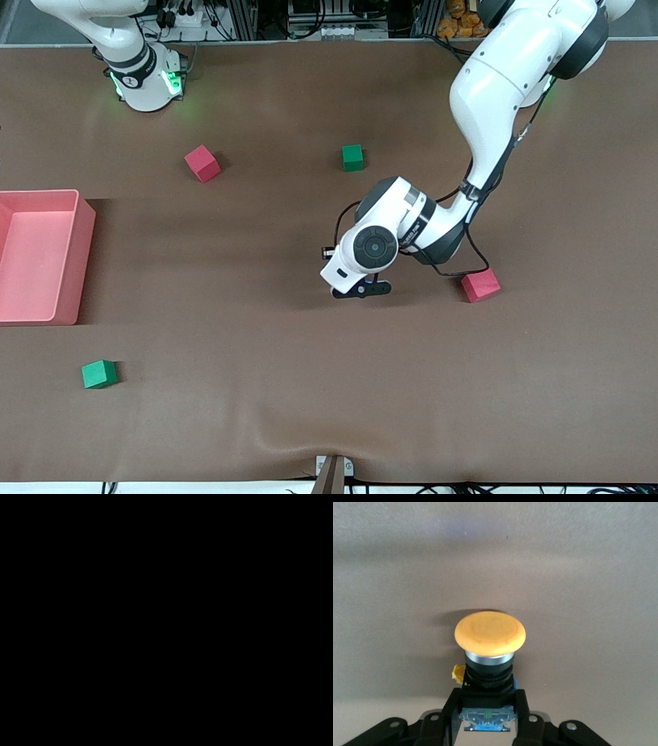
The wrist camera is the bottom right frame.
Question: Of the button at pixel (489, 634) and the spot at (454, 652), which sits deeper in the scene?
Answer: the spot at (454, 652)

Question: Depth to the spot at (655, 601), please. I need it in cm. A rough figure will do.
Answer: Estimated at 14 centimeters.

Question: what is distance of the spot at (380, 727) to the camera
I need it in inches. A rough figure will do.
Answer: Its depth is about 4 inches.

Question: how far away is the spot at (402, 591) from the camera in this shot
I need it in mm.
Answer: Depth: 129 millimeters.

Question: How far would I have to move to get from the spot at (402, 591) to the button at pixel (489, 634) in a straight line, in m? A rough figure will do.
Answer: Looks like 0.06 meters.

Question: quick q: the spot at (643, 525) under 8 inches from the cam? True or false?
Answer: True

